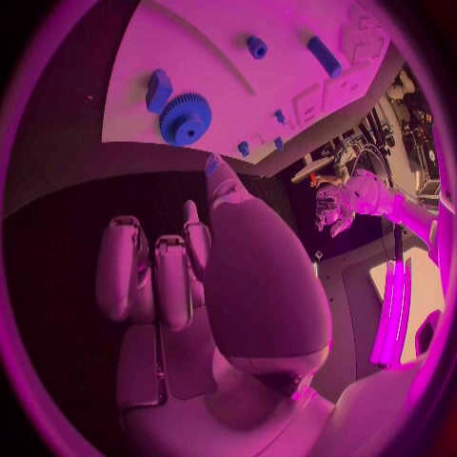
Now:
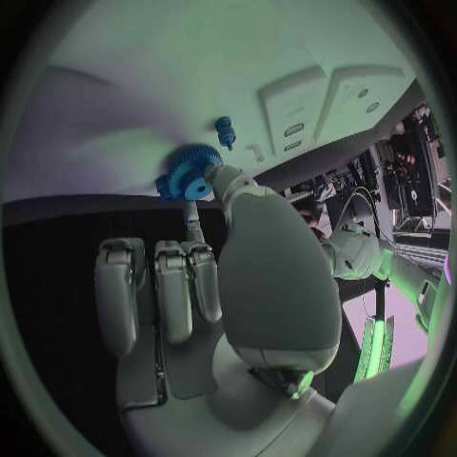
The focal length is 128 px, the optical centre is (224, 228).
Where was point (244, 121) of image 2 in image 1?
[286, 111]
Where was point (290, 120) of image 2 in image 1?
[307, 107]
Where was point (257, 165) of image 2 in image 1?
[289, 133]
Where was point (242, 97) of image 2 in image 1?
[287, 102]
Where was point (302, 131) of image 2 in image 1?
[314, 110]
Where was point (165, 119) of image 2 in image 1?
[259, 112]
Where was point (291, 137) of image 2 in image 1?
[308, 114]
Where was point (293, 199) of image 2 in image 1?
[315, 166]
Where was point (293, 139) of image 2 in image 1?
[309, 115]
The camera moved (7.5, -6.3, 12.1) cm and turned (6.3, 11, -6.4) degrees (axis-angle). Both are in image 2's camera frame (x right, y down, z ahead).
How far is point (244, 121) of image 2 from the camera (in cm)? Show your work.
Match in image 1: (286, 111)
Lens distortion: too large to triangulate
Estimated depth ≈ 9.7 cm
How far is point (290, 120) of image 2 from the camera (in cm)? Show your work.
Match in image 1: (307, 107)
Lens distortion: too large to triangulate
Estimated depth ≈ 9.8 cm
